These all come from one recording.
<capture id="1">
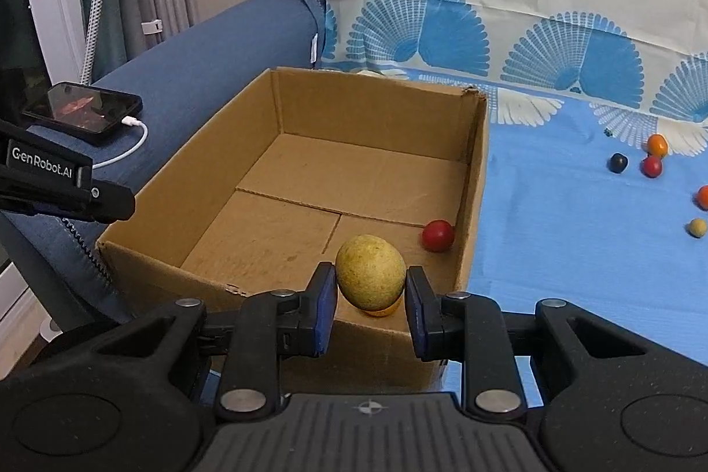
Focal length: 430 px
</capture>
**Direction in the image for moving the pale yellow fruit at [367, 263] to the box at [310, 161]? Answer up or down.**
Up

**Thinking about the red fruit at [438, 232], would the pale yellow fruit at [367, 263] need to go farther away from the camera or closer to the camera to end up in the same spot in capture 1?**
Farther

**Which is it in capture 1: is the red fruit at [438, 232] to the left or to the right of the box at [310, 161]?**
Right

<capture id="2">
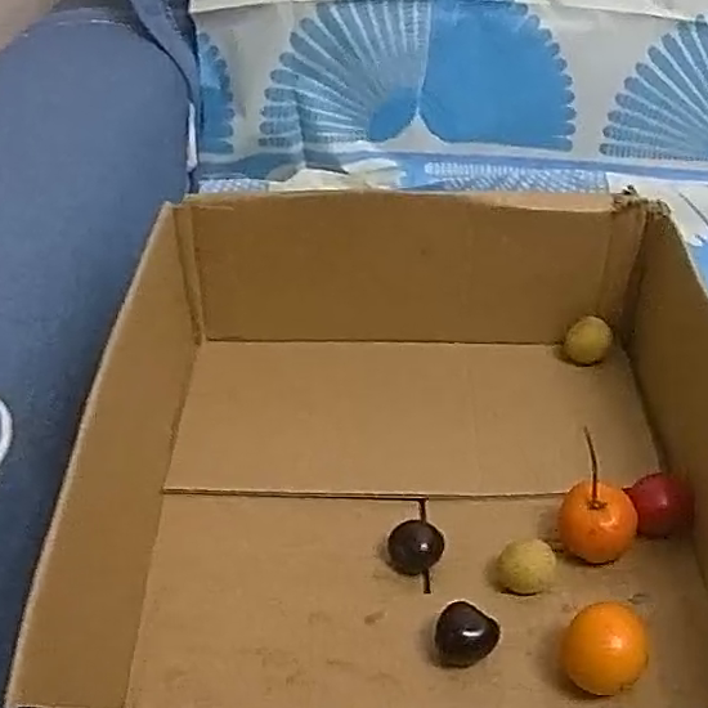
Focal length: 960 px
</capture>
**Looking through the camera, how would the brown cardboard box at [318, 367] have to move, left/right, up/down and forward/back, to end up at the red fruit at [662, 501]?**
17.4 centimetres right, 7.7 centimetres down, 10.7 centimetres back

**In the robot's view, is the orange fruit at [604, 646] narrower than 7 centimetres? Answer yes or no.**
Yes

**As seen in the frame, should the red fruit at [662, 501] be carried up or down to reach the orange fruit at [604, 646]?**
Down

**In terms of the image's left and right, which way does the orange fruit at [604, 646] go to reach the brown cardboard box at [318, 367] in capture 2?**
Left

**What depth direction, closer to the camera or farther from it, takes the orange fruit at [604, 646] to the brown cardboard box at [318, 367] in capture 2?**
Farther

